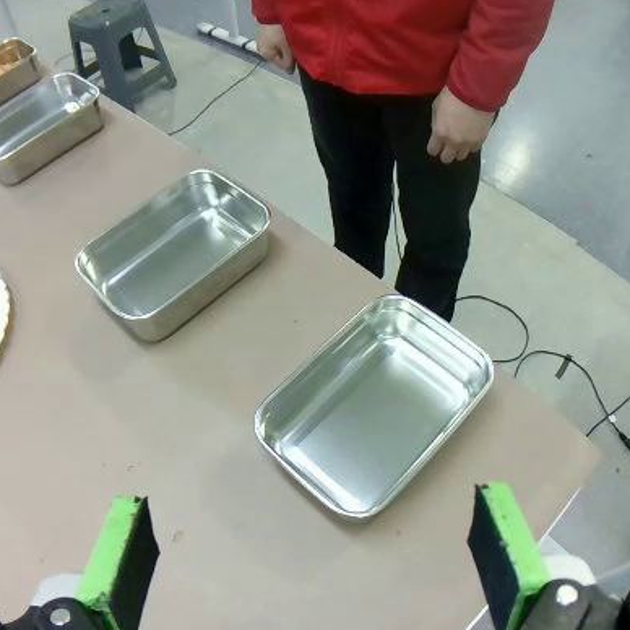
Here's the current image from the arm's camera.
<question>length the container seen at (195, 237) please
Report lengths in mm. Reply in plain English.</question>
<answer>The estimated length of the container seen at (195, 237) is 192 mm.</answer>
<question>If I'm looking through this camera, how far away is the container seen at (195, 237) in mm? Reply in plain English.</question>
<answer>Looking through the camera, the container seen at (195, 237) is about 638 mm away.</answer>
